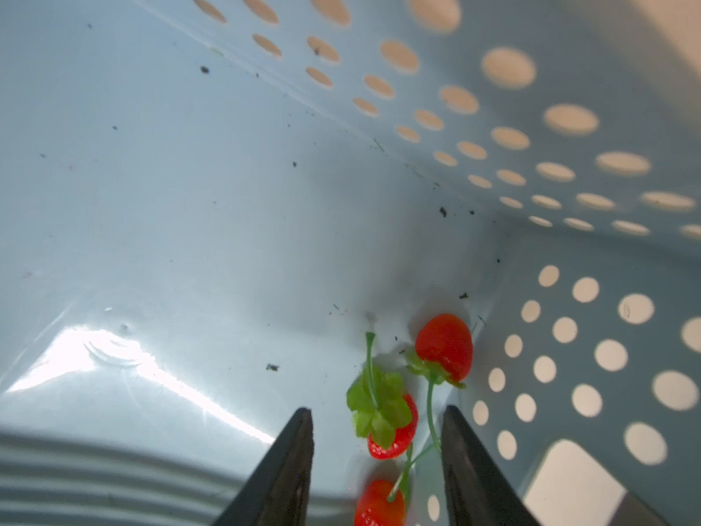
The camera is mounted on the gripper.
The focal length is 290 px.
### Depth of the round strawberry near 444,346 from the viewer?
12.7 centimeters

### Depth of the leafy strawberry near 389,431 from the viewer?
12.0 centimeters

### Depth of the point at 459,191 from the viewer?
12.2 centimeters

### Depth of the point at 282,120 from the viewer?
10.6 centimeters

